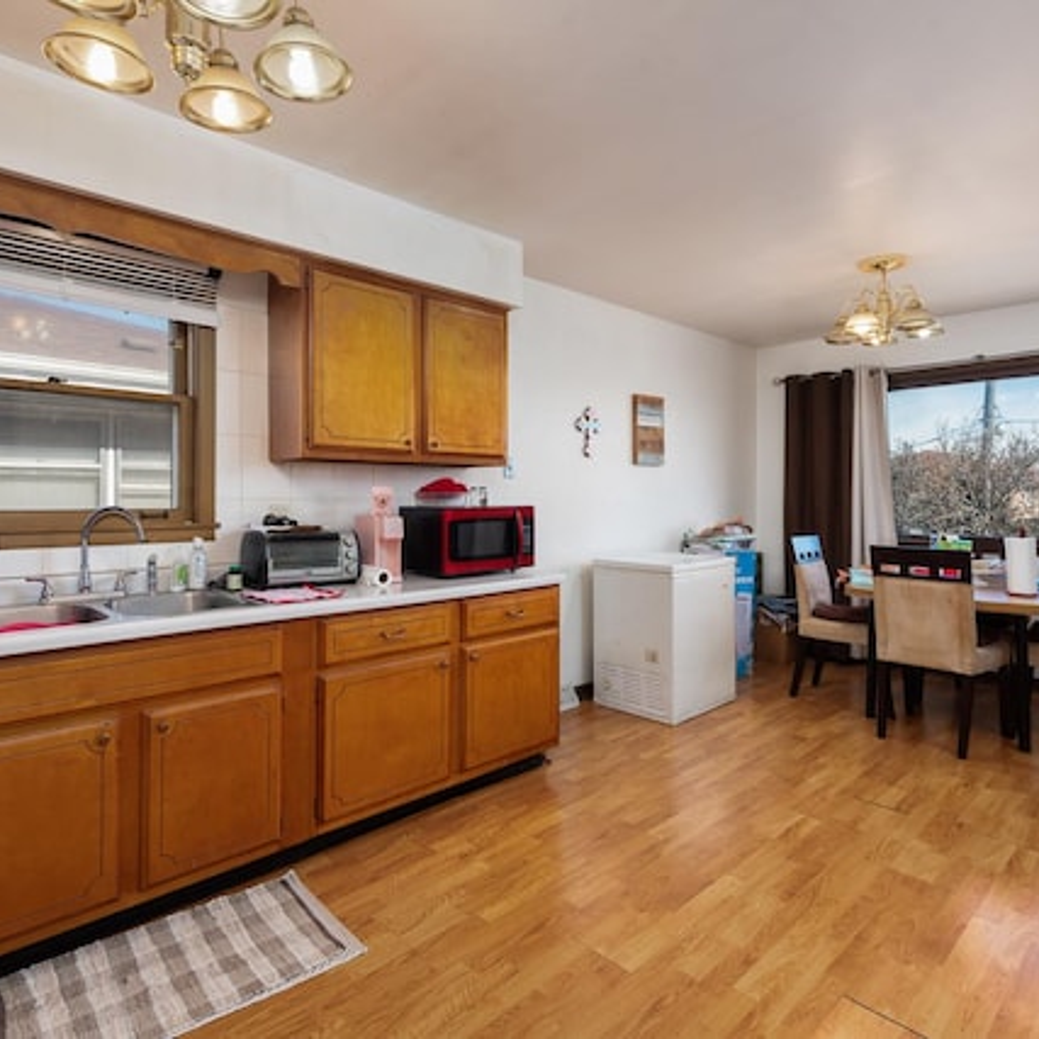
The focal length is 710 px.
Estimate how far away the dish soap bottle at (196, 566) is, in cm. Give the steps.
Edge pixels: (197, 536), (197, 590)
Physical size ≈ 19.7 cm
Size in pixels = 590 − 536 = 54 px
Depth = focal length × physical size / size in pixels = 710 × 19.7 / 54 = 259.0 cm
